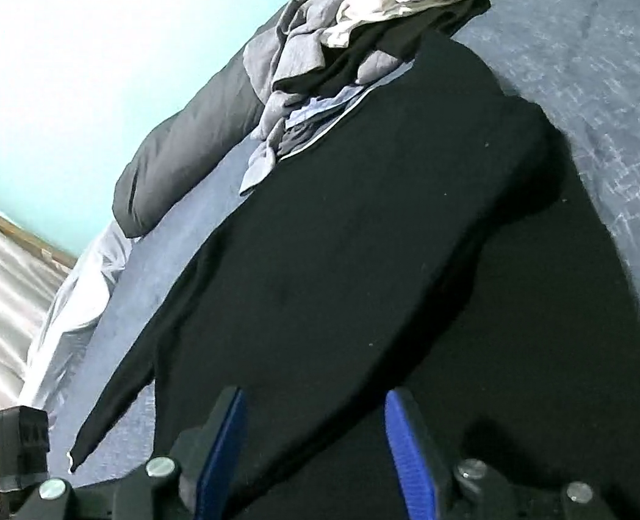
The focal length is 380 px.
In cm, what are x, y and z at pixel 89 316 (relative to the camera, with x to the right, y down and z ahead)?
(-78.9, 17.3, 110.8)

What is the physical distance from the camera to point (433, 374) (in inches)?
6.40

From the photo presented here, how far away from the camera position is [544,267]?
148 mm

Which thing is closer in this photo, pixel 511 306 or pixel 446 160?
pixel 511 306

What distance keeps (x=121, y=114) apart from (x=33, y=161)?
0.635 metres

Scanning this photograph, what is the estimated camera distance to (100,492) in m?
0.065

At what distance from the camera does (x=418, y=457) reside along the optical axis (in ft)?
0.258

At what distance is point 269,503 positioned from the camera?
0.183 m

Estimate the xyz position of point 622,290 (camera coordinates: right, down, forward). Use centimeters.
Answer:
(12.0, 0.8, 11.3)

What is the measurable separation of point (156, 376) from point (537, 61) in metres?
0.495

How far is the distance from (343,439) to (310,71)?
1.691 ft

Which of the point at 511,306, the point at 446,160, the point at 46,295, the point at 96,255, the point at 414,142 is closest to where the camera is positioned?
the point at 511,306

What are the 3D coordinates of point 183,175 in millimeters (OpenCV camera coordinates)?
(-384, -245, 1002)

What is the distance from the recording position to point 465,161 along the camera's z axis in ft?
0.668

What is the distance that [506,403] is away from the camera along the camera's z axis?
127 mm

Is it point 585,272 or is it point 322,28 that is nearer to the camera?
point 585,272

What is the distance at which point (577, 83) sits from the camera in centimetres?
19.6

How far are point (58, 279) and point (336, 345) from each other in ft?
7.009

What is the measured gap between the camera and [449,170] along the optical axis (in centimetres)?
21.1

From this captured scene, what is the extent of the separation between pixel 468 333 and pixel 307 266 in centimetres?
15.5

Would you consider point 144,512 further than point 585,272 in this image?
No

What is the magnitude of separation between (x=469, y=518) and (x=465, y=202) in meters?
0.161

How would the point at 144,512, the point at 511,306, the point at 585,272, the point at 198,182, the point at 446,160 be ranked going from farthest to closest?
the point at 198,182
the point at 446,160
the point at 511,306
the point at 585,272
the point at 144,512
